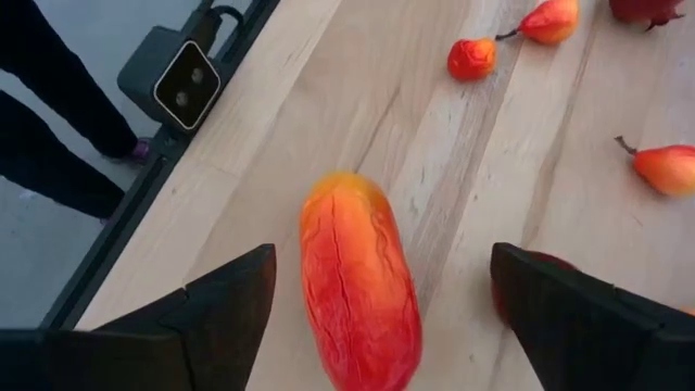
How far are you from the mango at x=358, y=284? Measure from the fingertips. Measure in meters.

0.056 m

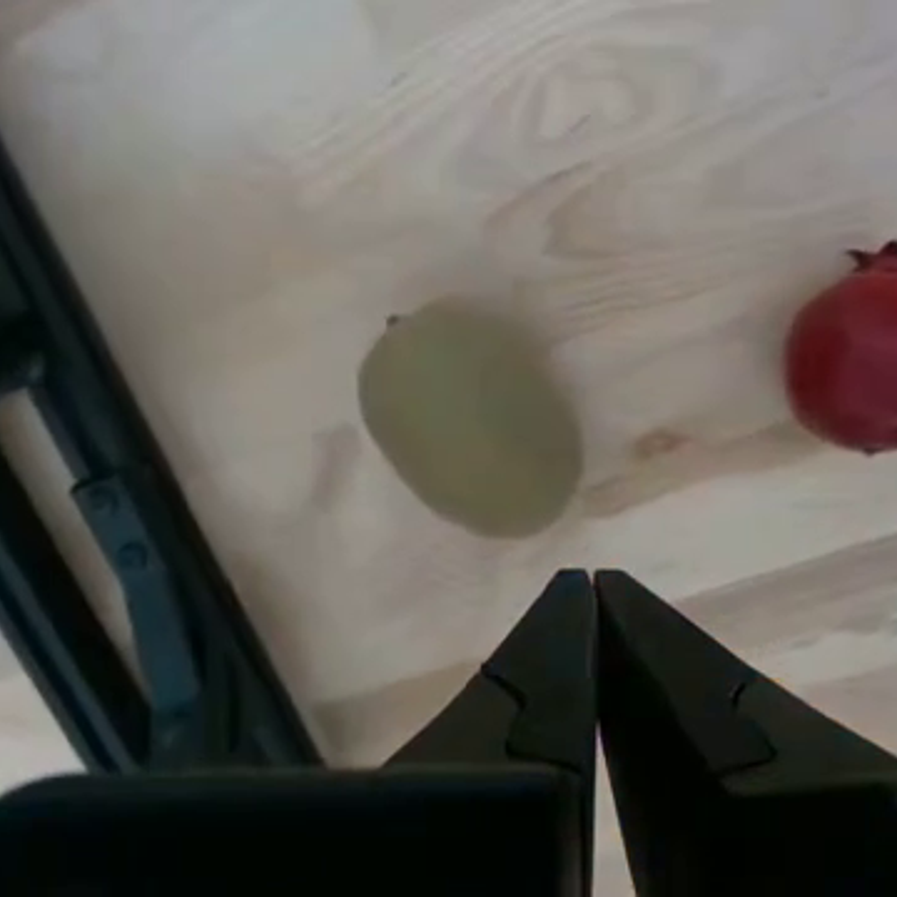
How far are you from the brown kiwi at x=467, y=417? Measure from the fingertips. Measure in meters.

0.101 m

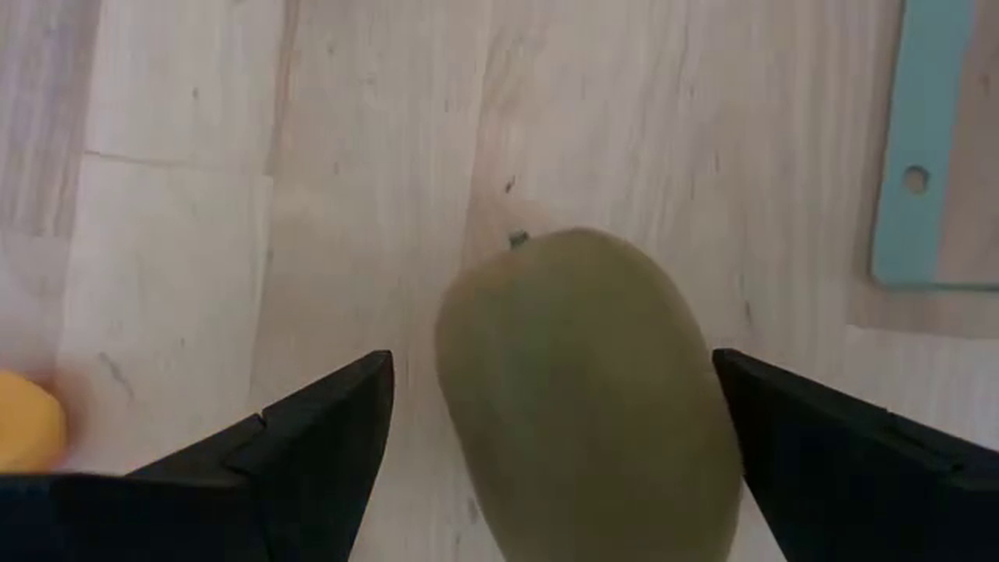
How far are you from the brown-green kiwi at x=586, y=392? Measure from the fingertips. Measure in meters.

0.024 m

